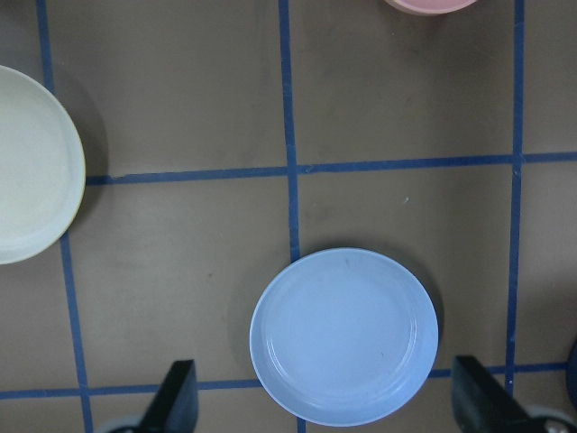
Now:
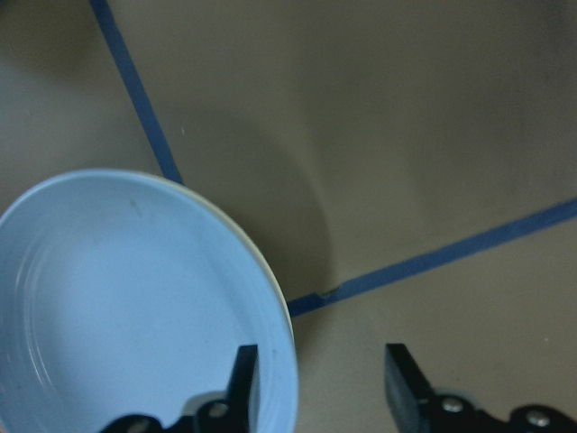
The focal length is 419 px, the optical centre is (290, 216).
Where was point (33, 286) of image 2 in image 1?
out of view
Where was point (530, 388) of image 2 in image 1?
[207, 259]
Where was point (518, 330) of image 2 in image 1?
[208, 226]
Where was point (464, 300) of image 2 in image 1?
[186, 203]
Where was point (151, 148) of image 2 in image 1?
[42, 64]
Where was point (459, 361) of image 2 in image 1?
[175, 235]
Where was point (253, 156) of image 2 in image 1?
[98, 89]
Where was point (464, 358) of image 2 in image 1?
[178, 234]
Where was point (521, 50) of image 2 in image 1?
[245, 86]
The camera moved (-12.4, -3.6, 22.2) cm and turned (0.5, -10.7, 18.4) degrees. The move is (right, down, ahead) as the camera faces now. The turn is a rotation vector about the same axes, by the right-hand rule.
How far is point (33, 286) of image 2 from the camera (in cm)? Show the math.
In image 1: out of view, so can't triangulate
Estimated depth: about 26.2 cm
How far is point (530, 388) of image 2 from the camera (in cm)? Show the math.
In image 1: (207, 259)
Lens distortion: small
Without the rotation = (207, 259) rotated by (-0.5, 10.7, -18.4) degrees = (303, 273)
Disparity in x = 303 - 530 = -227 px
Pixels from centre = 303 - 290 = 13 px
Depth = (focal length * move right - pixels from centre * move ahead) / disparity = (419 * (-12.4) - 13 * 22.2) / (-227) = (-5195.6 - 288.6) / (-227) = -5484.2 / (-227) = 24.2 cm
